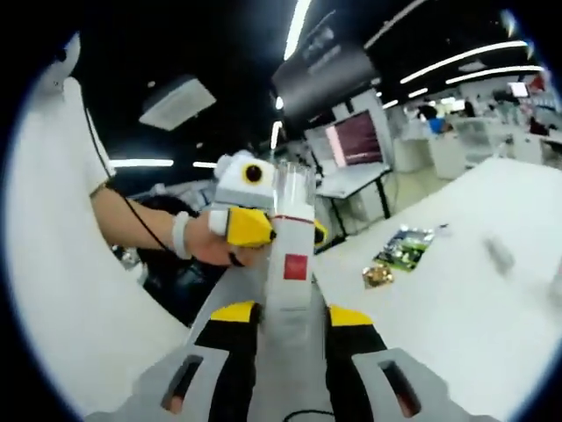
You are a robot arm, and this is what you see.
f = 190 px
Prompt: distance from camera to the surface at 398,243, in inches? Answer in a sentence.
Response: The surface at 398,243 lies at roughly 16.2in from the camera.

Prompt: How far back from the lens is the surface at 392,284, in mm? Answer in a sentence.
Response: The z-distance from the camera to the surface at 392,284 is 313mm.

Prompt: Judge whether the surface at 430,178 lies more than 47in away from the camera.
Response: Yes.

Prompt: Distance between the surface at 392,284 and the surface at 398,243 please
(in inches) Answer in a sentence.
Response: distance from the surface at 392,284 to the surface at 398,243 is roughly 5.4in

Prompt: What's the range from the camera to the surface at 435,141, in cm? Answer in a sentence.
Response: From the lens, the surface at 435,141 is about 192.1cm away.

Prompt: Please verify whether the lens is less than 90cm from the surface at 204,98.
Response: No.

